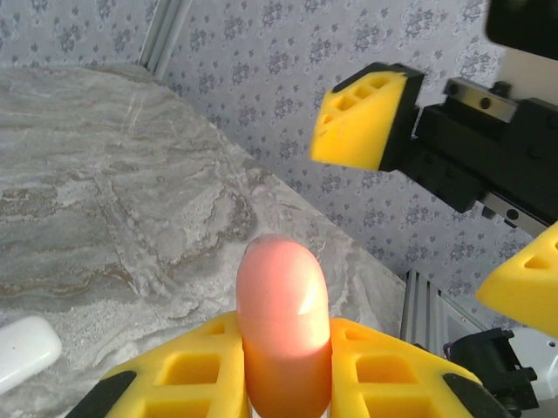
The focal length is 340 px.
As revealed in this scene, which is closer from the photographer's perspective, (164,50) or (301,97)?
(301,97)

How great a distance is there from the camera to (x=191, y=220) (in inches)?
18.67

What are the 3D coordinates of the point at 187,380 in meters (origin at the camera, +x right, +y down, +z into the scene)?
(-0.019, 0.035, 0.069)

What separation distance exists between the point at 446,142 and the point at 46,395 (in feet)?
1.096

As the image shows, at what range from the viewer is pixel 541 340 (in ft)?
1.211

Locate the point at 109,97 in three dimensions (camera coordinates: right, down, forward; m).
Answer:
(-0.292, -0.187, 0.569)

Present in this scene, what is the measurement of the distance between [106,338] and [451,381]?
32.6 cm

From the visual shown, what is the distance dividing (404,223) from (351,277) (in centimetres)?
19.6

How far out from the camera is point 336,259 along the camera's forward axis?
60.0cm

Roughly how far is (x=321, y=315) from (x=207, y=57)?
2.474 feet

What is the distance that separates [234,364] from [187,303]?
0.338 metres

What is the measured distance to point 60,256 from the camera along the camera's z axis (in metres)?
0.339

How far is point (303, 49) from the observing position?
647 millimetres

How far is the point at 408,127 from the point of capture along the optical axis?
0.203m

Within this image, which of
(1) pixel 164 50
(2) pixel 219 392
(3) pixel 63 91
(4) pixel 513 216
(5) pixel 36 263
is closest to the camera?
(2) pixel 219 392

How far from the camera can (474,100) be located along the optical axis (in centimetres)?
18.0

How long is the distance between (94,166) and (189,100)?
38.6 centimetres

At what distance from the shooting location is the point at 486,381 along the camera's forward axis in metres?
0.370

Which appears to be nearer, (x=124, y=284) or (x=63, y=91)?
(x=124, y=284)

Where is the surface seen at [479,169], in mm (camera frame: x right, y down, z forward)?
(104, -21, 181)

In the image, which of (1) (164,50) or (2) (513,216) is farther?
(1) (164,50)

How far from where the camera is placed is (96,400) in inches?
2.18

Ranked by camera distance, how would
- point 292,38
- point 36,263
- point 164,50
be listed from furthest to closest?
1. point 164,50
2. point 292,38
3. point 36,263
